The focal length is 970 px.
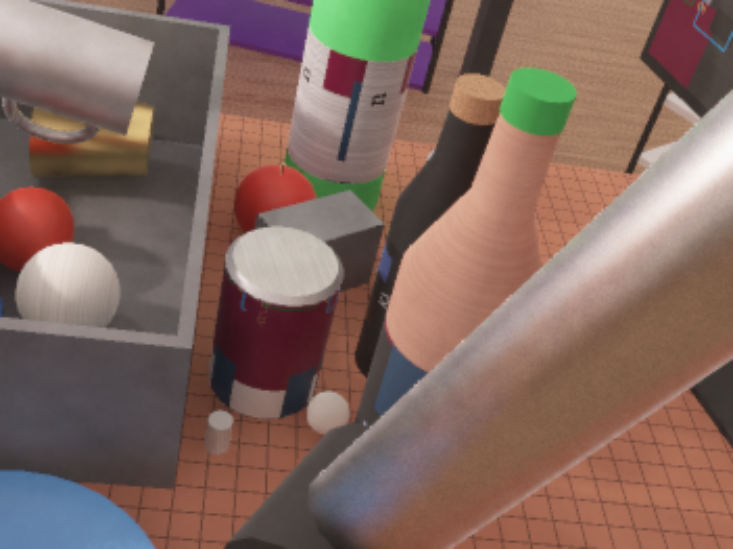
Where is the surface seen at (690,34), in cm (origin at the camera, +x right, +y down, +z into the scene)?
(28.2, -21.0, 84.1)

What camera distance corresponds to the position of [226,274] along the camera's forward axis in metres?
0.588

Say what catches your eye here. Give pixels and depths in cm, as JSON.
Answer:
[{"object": "mug", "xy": [61, 69], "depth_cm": 64.8}, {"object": "bottle", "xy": [366, 26], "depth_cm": 70.6}, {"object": "ball", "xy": [67, 287], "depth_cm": 60.9}]

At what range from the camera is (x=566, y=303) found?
300 mm

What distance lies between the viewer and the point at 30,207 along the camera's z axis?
65.8cm

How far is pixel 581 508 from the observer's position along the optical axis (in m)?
0.641

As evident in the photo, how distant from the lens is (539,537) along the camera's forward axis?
2.020 ft

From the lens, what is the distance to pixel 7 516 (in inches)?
21.13

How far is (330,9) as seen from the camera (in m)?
0.711

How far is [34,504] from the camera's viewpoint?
54.3 cm

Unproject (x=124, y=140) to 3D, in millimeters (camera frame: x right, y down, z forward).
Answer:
(-190, -105, 747)
